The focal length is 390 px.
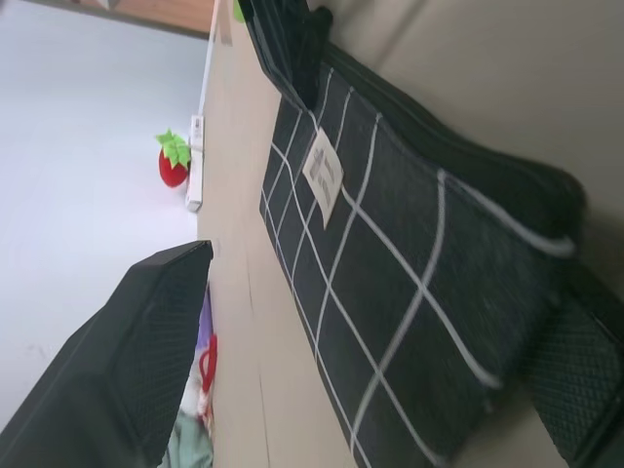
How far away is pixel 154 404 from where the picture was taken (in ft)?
0.218

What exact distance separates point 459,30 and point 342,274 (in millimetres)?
90

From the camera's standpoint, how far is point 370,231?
12.0cm

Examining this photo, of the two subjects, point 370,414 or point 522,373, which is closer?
point 522,373

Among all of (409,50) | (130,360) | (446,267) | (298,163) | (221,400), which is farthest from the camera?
(221,400)

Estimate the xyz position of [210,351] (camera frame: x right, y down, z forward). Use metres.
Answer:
(-0.136, 0.159, 0.519)

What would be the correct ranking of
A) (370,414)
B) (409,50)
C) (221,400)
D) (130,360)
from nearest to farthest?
1. (130,360)
2. (370,414)
3. (409,50)
4. (221,400)

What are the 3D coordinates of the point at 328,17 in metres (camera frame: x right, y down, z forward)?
(0.010, -0.117, 0.203)

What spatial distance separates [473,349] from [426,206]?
0.034 m

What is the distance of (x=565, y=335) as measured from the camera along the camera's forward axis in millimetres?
67

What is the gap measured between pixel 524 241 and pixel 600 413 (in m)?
0.030

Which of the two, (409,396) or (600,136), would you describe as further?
(409,396)

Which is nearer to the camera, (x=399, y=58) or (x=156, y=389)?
(x=156, y=389)

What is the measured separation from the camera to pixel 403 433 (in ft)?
0.345

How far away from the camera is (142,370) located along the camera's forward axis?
0.064 m

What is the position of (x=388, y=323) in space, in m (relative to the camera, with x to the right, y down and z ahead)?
(0.023, 0.026, 0.113)

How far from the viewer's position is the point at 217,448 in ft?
1.609

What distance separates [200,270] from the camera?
0.299 ft

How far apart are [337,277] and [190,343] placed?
72 mm

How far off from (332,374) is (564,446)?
93 millimetres

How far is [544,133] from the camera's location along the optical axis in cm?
9.2

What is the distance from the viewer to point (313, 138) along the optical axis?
0.577ft

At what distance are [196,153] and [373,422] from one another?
72.5cm
